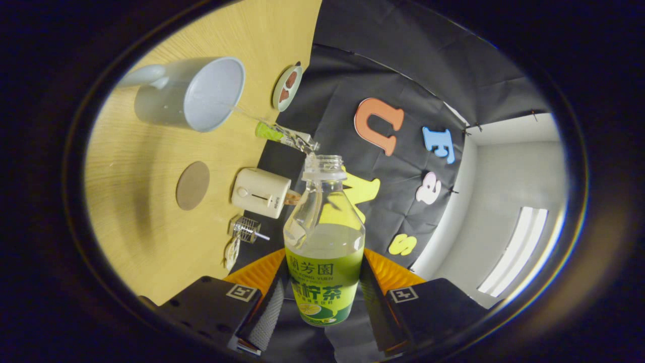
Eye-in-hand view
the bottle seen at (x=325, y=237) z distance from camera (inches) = 4
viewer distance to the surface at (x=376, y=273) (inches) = 4
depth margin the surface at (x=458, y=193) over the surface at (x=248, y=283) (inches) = 37
